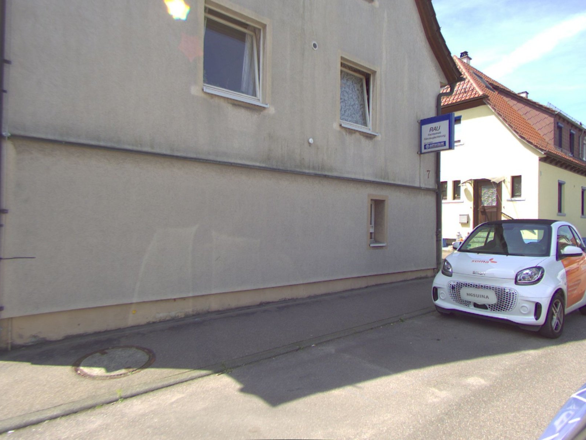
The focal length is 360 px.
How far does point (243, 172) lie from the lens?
563cm

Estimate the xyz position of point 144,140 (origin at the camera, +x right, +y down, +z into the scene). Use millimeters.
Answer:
(-1945, -1003, 4762)

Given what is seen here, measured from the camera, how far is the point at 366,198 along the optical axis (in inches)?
293

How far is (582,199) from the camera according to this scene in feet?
56.3

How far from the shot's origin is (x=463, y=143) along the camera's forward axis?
1622cm

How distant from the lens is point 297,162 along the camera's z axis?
6.38 meters

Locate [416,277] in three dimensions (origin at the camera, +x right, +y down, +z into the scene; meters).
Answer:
(2.95, 1.31, 8.65)

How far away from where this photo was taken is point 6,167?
150 inches

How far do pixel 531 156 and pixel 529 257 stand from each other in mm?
11224

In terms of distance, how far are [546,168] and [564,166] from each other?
2276mm

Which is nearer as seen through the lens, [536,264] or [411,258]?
[536,264]

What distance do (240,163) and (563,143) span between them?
732 inches

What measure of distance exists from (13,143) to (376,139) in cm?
618

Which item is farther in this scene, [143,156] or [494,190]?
[494,190]

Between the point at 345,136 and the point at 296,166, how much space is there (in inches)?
56.9

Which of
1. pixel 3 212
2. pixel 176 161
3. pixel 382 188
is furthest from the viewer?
pixel 382 188

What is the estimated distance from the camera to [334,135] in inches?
274

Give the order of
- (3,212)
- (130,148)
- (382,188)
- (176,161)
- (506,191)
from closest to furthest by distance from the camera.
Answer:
(3,212) → (130,148) → (176,161) → (382,188) → (506,191)

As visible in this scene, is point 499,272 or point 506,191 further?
point 506,191

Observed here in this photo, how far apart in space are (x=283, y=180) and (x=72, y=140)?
121 inches

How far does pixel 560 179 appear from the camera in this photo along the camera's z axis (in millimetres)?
15144

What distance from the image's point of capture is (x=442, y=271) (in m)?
5.86

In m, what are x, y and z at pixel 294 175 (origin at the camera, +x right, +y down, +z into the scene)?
(0.03, -0.73, 6.25)
